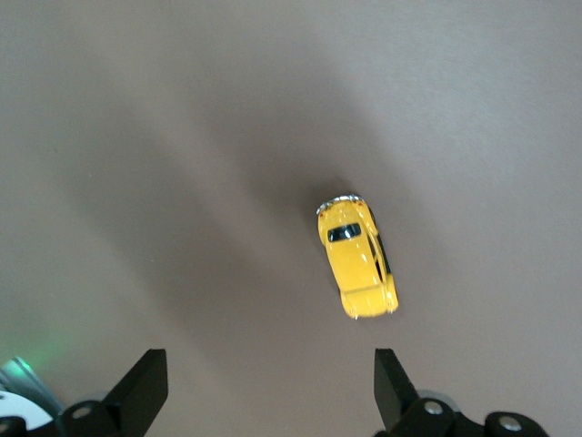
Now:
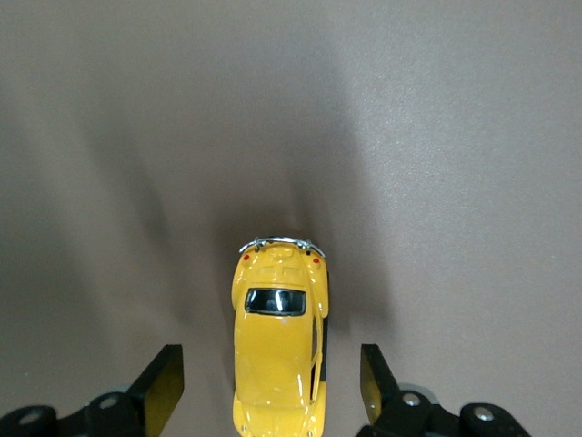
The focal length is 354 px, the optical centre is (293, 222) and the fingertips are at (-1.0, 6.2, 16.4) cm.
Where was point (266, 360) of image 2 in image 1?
[349, 266]
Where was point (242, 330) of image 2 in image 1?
[331, 254]
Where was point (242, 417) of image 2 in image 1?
[347, 303]
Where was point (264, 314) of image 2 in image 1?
[339, 241]
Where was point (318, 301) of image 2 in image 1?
[368, 226]
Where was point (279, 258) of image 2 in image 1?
[339, 209]
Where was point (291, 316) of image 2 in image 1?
[355, 238]
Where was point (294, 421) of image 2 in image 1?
[377, 297]
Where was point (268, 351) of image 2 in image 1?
[349, 260]
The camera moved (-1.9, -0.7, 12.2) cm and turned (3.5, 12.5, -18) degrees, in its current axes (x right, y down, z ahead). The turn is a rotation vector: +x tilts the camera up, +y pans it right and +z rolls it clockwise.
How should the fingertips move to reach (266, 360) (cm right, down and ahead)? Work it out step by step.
Same point in image 1: (349, 266)
Lens distortion: small
Without the rotation = (349, 266) rotated by (-3.5, -12.5, 18) degrees = (253, 291)
Shift in y = 291 − 360 = -69 px
Pixels from centre = 291 − 222 = 69 px
Depth = (focal length × move down − pixels from centre × move ahead) / shift = (354 × (-0.7) − 69 × 12.2) / (-69) = (-247.8 − 841.8) / (-69) = -1089.6 / (-69) = 15.8 cm
Right of the camera = (x − centre x) × depth / focal length = (266 − 293) × 15.8 / 354 = -1.2 cm
Down from the camera = (y − centre y) × depth / focal length = (360 − 222) × 15.8 / 354 = 6.2 cm
From the fingertips = (right, down, depth) − fingertips = (-1.2, 6.2, 15.8) − (-1.0, 6.2, 16.4) = (-0.2, 0.0, -0.6) cm
Is that point where the fingertips would close? yes
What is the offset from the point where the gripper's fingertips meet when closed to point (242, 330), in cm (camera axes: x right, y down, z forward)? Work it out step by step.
Same point in image 1: (331, 254)
Lens distortion: small
Without the rotation = (331, 254) rotated by (-3.5, -12.5, 18) degrees = (239, 274)
Shift in y = 274 − 330 = -56 px
Pixels from centre = 274 − 222 = 52 px
Depth = (focal length × move down − pixels from centre × move ahead) / shift = (354 × (-0.7) − 52 × 12.2) / (-56) = (-247.8 − 634.4) / (-56) = -882.2 / (-56) = 15.8 cm
Right of the camera = (x − centre x) × depth / focal length = (242 − 293) × 15.8 / 354 = -2.3 cm
Down from the camera = (y − centre y) × depth / focal length = (330 − 222) × 15.8 / 354 = 4.8 cm
From the fingertips = (right, down, depth) − fingertips = (-2.3, 4.8, 15.8) − (-1.0, 6.2, 16.4) = (-1.3, -1.4, -0.6) cm
Is that point where the fingertips would close? maybe
